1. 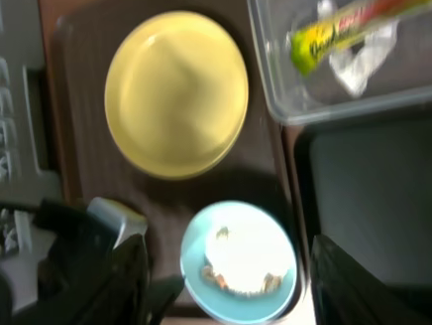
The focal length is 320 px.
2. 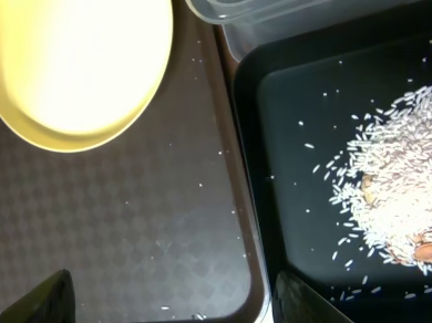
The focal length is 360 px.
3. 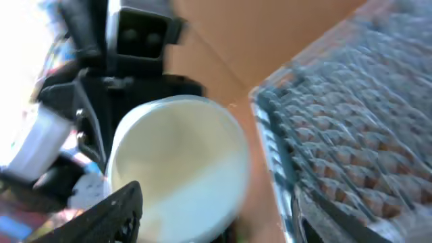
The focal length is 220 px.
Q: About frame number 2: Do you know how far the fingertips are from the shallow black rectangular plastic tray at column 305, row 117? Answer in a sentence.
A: The separation between the fingertips and the shallow black rectangular plastic tray at column 305, row 117 measures 0.190 metres.
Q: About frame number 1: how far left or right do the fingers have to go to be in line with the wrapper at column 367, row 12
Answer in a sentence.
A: Taken left-right from the claw, the wrapper at column 367, row 12 is located 0.115 metres right.
